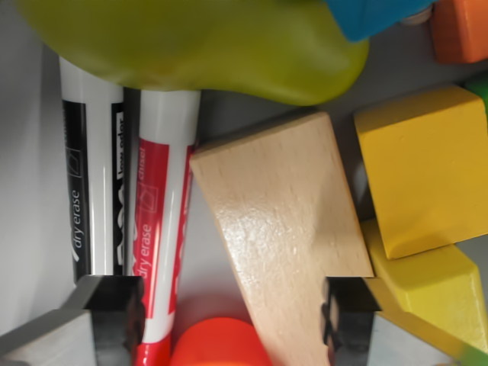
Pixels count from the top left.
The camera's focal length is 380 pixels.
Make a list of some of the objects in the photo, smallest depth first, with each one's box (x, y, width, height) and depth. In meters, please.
- yellow wooden block: [362, 220, 126, 132]; 0.104 m
- yellow wooden block: [355, 86, 133, 172]; 0.105 m
- orange block: [431, 0, 57, 63]; 0.107 m
- red dry erase marker: [133, 91, 67, 275]; 0.120 m
- natural wooden block: [191, 113, 181, 253]; 0.122 m

